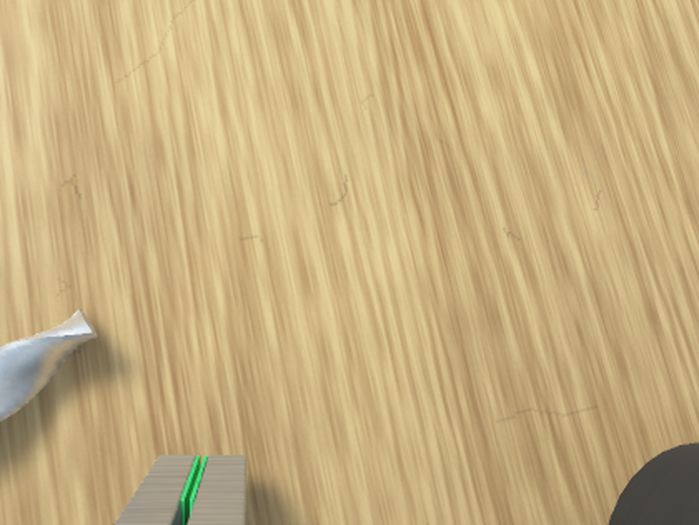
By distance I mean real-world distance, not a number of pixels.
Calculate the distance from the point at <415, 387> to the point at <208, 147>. ~0.073 m
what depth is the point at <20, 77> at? ~0.121 m
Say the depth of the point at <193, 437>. ~0.123 m
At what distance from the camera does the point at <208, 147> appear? ~0.132 m
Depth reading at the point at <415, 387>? ~0.139 m
